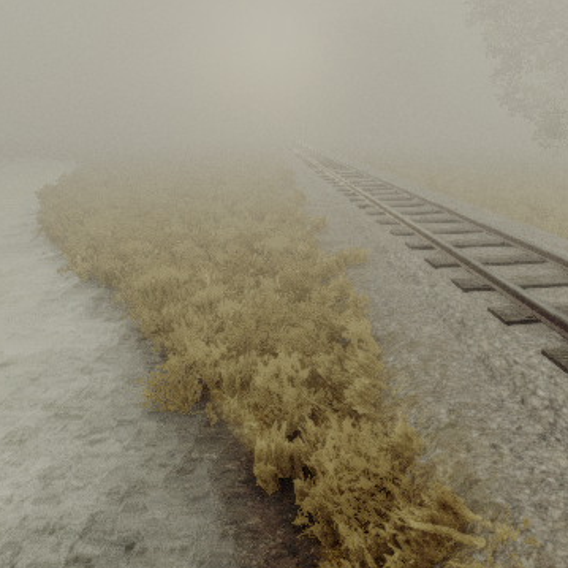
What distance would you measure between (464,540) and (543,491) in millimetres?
726

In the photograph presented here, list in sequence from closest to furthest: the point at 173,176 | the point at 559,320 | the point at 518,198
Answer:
1. the point at 559,320
2. the point at 518,198
3. the point at 173,176

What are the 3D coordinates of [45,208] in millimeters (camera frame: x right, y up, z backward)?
(-8119, 2717, -17804)

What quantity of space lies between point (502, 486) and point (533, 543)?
0.51 meters

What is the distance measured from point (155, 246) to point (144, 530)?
7.76m

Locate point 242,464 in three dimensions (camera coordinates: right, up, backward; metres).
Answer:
(-0.36, -1.62, -5.02)

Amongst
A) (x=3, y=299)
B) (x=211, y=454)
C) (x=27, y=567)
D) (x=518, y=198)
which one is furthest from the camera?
(x=518, y=198)

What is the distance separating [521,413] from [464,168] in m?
25.5

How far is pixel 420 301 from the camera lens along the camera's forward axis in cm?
730

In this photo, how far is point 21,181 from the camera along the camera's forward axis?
31.9 m

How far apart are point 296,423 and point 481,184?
1777cm

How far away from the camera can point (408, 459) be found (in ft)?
14.5

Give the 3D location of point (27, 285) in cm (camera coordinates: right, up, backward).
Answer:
(-517, 6, -1083)

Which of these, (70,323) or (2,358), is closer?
(2,358)

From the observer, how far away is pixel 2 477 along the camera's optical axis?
5.28 meters

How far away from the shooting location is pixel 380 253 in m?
9.80

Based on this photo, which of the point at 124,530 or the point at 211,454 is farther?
the point at 211,454

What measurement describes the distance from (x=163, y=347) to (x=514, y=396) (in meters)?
4.70

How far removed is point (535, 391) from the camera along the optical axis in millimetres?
4724

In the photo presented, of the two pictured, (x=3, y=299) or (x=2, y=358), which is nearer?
(x=2, y=358)

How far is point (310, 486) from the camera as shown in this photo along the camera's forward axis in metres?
4.47

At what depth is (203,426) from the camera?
222 inches
